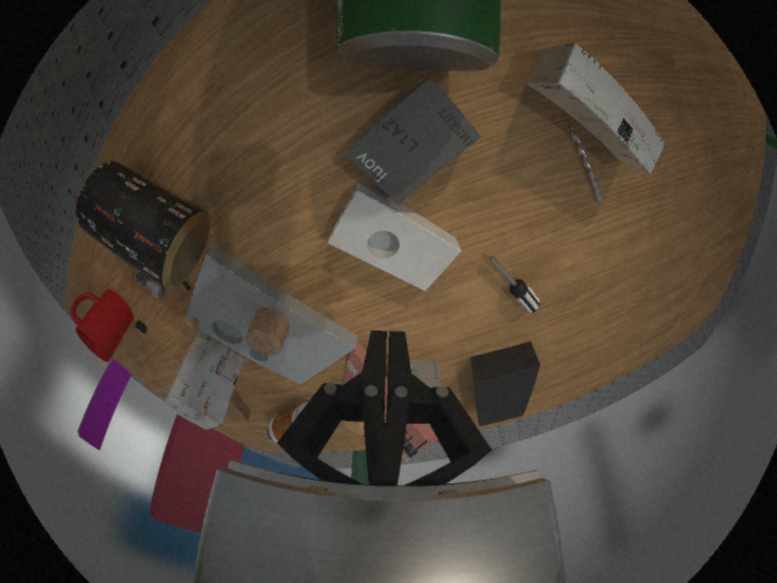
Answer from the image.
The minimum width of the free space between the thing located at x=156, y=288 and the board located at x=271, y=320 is 36 mm.
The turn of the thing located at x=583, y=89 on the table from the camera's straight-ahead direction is 72 deg.
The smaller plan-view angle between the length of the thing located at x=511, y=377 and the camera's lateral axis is 72 deg.
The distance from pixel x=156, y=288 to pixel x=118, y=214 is 122 mm.
